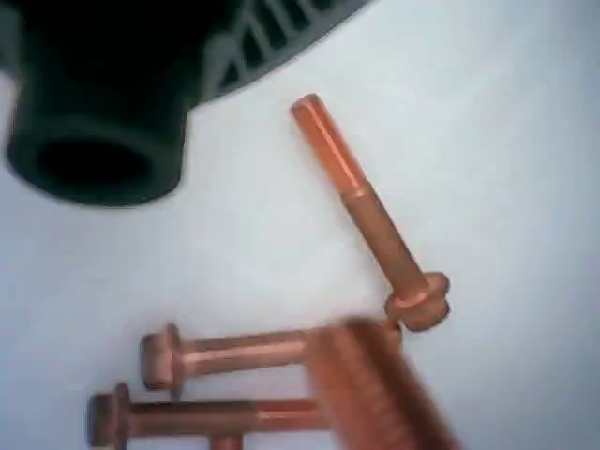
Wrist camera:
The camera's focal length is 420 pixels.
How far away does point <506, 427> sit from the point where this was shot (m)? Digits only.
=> 0.202
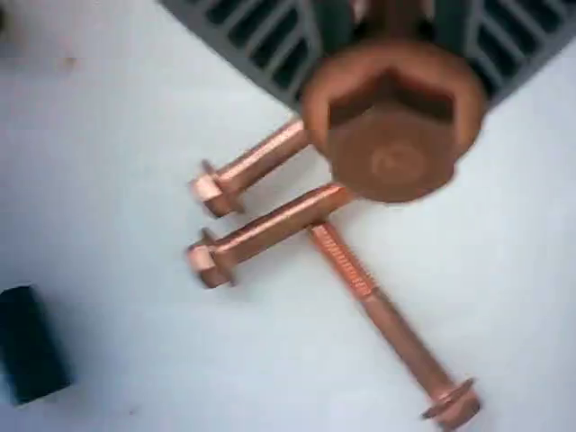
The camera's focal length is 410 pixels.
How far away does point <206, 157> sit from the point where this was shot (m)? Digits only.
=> 0.284
